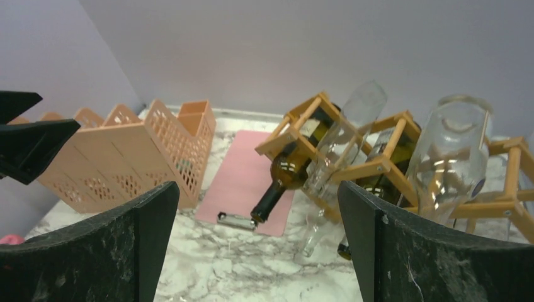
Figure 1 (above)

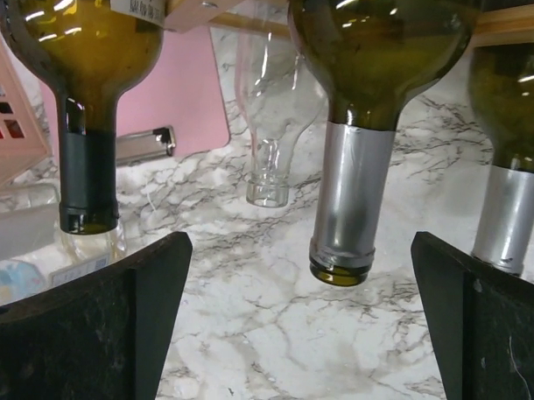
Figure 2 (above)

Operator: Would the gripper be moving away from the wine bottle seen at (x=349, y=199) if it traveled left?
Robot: yes
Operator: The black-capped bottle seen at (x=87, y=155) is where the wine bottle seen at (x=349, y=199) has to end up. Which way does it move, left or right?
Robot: left
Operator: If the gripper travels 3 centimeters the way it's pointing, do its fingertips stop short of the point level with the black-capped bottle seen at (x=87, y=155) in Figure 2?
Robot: yes
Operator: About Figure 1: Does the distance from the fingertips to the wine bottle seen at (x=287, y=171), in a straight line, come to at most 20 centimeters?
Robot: no
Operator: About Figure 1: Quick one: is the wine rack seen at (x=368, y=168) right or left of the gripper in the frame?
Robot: right
